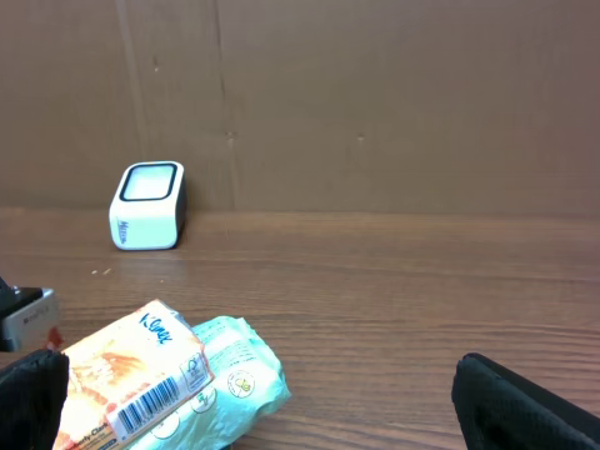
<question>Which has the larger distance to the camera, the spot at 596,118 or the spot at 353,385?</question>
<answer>spot at 596,118</answer>
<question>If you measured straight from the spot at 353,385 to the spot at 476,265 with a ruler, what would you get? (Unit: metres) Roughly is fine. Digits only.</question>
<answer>0.25</answer>
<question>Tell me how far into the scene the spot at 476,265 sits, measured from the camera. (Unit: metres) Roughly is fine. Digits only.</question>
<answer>0.49</answer>
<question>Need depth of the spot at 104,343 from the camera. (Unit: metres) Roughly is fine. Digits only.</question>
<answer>0.19</answer>
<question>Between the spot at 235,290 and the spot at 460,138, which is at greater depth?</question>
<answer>spot at 460,138</answer>
